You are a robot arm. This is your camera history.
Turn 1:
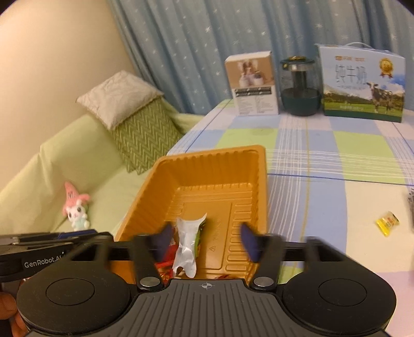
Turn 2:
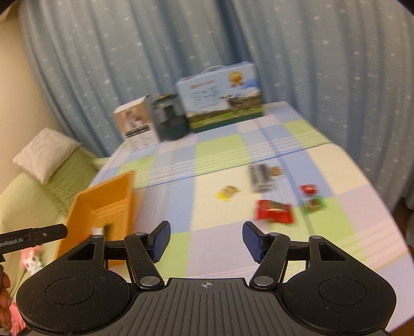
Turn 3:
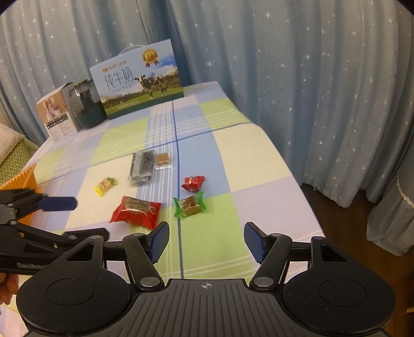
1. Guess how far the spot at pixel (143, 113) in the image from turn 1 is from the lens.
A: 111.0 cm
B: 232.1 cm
A
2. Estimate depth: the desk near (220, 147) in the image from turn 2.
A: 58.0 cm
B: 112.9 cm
A
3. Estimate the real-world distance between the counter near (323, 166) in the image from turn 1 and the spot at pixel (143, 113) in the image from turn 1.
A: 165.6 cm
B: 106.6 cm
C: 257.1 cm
B
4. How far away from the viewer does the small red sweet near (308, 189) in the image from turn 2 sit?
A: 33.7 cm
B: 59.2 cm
A
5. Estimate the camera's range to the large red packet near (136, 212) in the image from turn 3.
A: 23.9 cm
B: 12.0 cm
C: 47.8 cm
A
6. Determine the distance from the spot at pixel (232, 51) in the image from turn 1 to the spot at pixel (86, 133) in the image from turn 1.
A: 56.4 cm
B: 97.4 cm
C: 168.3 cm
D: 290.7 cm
B
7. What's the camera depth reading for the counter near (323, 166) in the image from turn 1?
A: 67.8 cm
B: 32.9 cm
B
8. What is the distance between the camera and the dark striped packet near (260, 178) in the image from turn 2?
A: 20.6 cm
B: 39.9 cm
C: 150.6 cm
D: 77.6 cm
B
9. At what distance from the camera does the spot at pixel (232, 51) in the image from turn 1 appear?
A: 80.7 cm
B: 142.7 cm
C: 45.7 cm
A
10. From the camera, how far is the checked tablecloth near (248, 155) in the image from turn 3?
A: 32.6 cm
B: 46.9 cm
A
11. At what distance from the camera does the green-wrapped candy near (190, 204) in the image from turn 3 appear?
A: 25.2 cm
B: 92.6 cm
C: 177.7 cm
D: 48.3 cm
A
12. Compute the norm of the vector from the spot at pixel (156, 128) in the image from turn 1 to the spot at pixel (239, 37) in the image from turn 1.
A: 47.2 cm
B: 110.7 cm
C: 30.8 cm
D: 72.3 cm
D
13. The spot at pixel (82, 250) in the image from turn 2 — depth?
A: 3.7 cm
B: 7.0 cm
B
